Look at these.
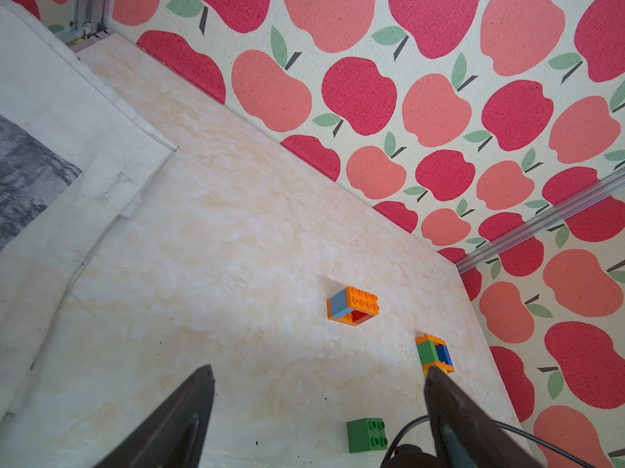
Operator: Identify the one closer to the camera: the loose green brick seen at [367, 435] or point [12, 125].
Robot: Point [12, 125].
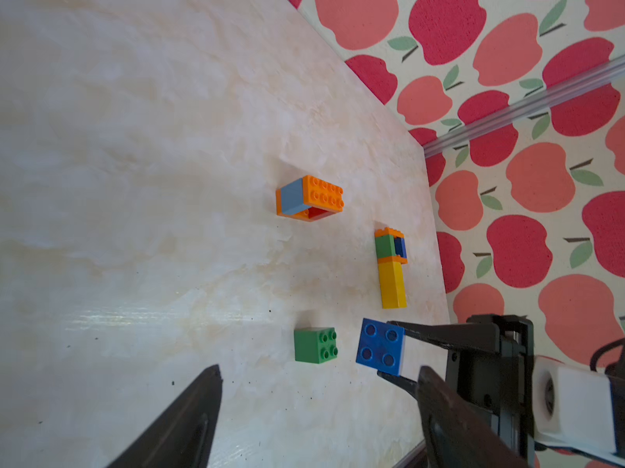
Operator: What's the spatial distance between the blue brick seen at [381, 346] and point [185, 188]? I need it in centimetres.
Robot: Approximately 21.9 cm.
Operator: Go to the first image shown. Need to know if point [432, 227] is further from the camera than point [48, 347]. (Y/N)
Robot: Y.
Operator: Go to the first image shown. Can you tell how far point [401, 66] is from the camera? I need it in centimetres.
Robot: Approximately 54.0 cm.
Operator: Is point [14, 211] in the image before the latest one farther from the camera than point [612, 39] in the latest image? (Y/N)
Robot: N.
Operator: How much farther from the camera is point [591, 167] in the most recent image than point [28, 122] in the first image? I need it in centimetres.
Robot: 37.6 cm.
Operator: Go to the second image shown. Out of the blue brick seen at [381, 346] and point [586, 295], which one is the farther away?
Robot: Point [586, 295].
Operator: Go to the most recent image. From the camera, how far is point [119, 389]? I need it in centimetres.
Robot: Approximately 19.3 cm.
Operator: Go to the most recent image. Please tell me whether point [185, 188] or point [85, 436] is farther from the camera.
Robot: Point [185, 188].
